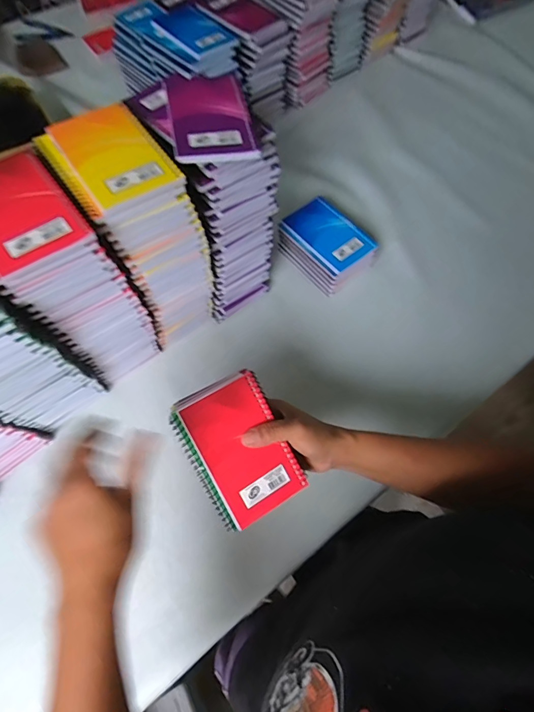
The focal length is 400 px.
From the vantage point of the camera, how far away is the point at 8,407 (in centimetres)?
41.4

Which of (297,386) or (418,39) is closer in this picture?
(297,386)

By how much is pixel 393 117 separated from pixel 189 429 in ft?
2.492

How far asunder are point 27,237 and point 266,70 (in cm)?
59.3

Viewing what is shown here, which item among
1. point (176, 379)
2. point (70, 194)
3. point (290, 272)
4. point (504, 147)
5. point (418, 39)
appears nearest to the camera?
point (70, 194)

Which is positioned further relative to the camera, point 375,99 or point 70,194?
point 375,99

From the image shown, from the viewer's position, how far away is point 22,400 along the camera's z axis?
0.422 meters

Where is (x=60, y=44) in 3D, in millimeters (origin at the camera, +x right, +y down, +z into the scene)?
(-455, -687, 874)

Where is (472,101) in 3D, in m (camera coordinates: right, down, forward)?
(0.426, -0.527, 0.823)

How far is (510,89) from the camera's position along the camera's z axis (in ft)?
2.749

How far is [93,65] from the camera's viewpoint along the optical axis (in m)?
0.859

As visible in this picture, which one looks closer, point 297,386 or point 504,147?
point 297,386

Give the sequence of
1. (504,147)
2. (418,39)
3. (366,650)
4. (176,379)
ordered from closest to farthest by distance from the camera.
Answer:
(366,650), (176,379), (504,147), (418,39)

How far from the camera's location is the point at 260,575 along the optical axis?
1.525ft

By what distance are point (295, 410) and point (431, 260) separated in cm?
41.7

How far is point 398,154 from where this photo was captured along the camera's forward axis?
0.763 meters

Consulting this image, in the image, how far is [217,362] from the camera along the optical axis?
57.4 centimetres

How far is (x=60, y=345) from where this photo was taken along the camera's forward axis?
416 mm

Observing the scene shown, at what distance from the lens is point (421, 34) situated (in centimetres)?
92.0

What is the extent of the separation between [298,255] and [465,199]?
339 millimetres

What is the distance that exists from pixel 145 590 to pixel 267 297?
41.9cm

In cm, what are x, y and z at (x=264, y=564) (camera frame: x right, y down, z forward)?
(-0.3, 24.6, 46.8)

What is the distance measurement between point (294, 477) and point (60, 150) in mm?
388
